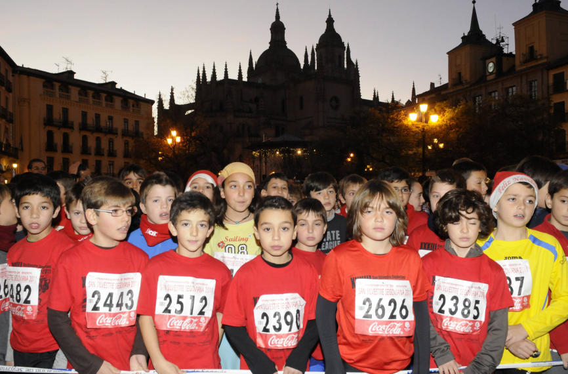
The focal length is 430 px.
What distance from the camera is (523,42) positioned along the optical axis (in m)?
40.9

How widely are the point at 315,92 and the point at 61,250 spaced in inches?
2767

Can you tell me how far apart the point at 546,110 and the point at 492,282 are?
32932 millimetres

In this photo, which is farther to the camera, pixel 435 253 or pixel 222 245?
pixel 222 245

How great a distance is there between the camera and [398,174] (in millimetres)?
5980

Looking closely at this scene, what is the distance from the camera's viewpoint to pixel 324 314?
345cm

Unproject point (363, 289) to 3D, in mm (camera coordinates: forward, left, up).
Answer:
(3438, -634, -811)

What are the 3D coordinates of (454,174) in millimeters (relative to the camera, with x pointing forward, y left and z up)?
(5098, -2015, 143)

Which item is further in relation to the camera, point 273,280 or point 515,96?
point 515,96

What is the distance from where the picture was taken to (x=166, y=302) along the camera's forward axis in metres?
3.63

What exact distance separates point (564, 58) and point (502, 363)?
41.6 meters

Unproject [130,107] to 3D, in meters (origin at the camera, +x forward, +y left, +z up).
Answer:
(58.69, 20.79, 10.82)

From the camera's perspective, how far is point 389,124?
1437 inches

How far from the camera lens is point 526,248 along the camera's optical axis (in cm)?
399

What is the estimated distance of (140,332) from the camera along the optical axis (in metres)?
3.69

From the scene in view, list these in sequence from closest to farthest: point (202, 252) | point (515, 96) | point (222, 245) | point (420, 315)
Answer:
point (420, 315), point (202, 252), point (222, 245), point (515, 96)

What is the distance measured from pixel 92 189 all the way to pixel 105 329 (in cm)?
121

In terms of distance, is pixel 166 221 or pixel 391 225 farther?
pixel 166 221

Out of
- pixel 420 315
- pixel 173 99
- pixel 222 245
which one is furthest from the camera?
pixel 173 99

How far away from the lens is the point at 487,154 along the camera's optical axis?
100 feet

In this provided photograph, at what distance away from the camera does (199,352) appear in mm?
3646

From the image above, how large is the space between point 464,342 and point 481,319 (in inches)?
9.3

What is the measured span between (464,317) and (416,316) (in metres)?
0.53
